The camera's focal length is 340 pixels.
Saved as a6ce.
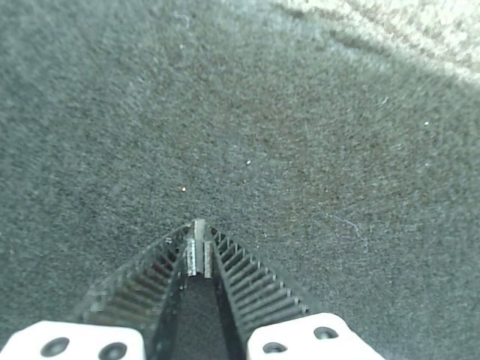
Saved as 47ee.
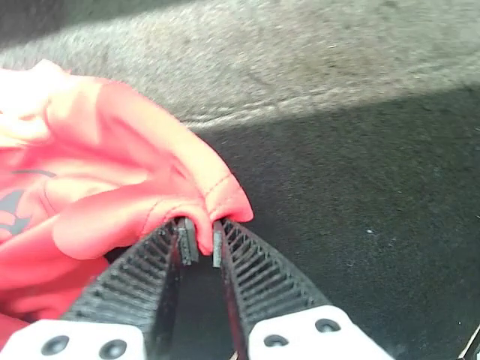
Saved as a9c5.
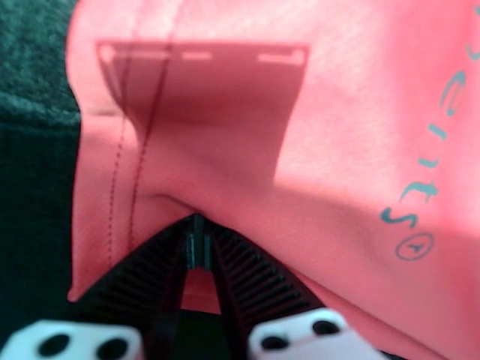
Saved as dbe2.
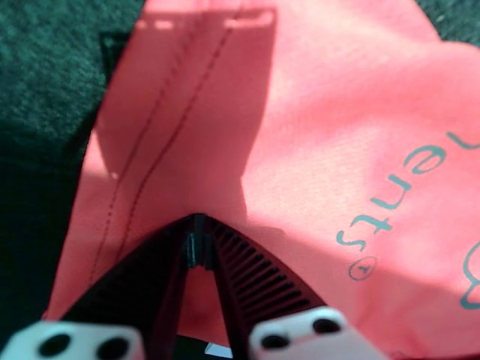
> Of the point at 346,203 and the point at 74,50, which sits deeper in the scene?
point at 346,203
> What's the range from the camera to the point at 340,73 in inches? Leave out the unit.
3.9
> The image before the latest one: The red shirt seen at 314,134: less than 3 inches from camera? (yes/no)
no
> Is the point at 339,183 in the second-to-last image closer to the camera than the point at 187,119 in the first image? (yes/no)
yes
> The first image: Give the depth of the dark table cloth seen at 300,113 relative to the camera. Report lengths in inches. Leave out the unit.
5.7
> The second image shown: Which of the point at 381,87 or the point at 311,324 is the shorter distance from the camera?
point at 311,324
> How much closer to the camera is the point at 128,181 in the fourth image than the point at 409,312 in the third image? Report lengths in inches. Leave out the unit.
1.7
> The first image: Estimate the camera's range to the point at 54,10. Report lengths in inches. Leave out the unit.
5.6
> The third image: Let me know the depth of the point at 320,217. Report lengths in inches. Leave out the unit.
5.1
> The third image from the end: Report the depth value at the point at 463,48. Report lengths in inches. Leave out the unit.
9.9
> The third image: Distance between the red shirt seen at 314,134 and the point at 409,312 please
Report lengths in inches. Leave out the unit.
4.0
